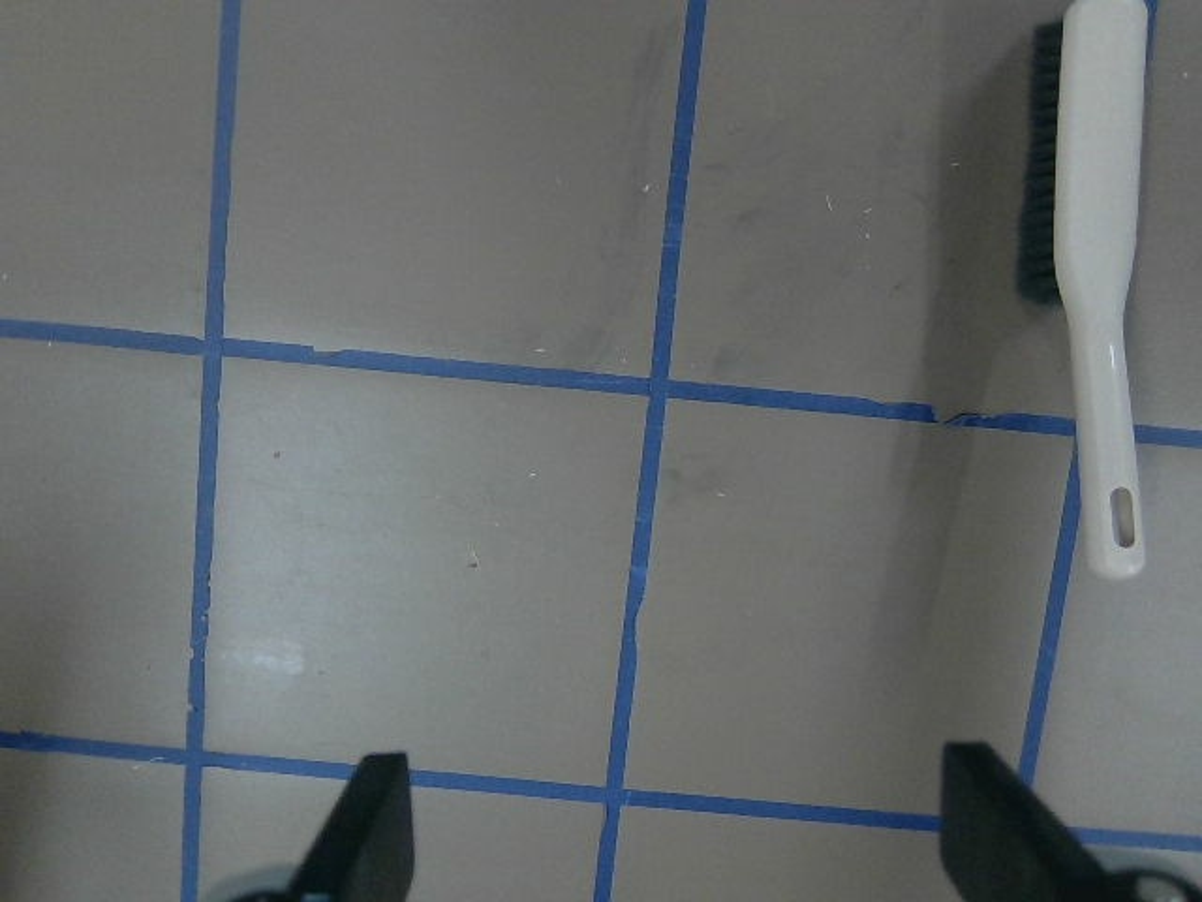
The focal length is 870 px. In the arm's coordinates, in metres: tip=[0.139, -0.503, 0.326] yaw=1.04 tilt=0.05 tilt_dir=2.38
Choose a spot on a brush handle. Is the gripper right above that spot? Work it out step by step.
Brush handle: at (1112, 515)
Spot straight below the gripper: (625, 523)
Error right in the picture ≈ 0.223 m
Error up in the picture ≈ 0.011 m
Picture right, in the arm's axes = (cos(yaw), sin(yaw)) = (cos(1.04), sin(1.04)) = (0.506, 0.862)
Picture up, in the arm's axes = (-sin(yaw), cos(yaw)) = (-0.862, 0.506)
Move = error right × picture right + error up × picture up = 0.223 × (0.506, 0.862) + 0.011 × (-0.862, 0.506) = (0.103, 0.198) m
Goal = tip + move = (0.139, -0.503) + (0.103, 0.198) = (0.242, -0.305) m
Length of the move = √(0.103² + 0.198²) = 0.223 m
Lined up (within 0.02 m)? 0.223 ≥ 0.02, so no
